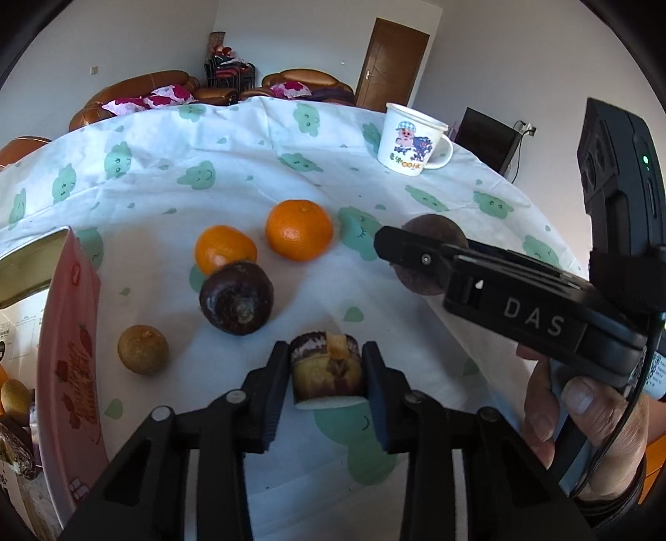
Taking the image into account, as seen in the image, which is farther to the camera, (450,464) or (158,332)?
(158,332)

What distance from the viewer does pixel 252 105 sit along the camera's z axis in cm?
29.2

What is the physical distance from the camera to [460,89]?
6.614 ft

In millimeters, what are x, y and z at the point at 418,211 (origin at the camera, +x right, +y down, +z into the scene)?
(107, -85, 272)

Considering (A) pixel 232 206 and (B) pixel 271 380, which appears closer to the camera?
(B) pixel 271 380

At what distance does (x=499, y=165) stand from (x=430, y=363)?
5.300 feet

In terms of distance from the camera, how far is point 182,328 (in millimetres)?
126

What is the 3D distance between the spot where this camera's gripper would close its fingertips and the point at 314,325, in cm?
2.1

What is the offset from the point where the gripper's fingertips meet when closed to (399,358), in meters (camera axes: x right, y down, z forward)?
(0.044, 0.009, 0.011)

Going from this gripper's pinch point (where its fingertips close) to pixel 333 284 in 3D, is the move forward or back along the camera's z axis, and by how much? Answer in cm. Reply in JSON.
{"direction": "forward", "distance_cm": 3.9}

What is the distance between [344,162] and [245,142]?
0.462 feet

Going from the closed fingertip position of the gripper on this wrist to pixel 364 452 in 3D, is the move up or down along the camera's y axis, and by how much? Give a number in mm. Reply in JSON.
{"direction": "down", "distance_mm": 46}

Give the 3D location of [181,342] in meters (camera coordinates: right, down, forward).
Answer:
(-0.078, 0.031, 0.120)

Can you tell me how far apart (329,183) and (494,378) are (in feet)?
0.805

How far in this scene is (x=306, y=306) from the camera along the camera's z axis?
0.507 ft

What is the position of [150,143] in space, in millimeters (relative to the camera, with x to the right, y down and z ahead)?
(-230, -186, 237)

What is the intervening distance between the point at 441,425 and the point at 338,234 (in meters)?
0.165

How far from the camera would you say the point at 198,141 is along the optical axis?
0.885 feet

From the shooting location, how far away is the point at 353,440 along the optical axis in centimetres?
10.6

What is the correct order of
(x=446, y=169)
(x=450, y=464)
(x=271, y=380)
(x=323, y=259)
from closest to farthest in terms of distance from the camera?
(x=450, y=464), (x=271, y=380), (x=323, y=259), (x=446, y=169)

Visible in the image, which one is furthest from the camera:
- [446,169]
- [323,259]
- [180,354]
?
[446,169]

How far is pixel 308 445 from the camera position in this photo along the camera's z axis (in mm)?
101

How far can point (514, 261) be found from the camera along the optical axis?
126mm

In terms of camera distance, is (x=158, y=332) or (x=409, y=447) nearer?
(x=409, y=447)

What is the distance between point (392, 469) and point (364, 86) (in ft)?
14.783

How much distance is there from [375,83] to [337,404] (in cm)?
450.6

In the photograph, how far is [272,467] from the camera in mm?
91
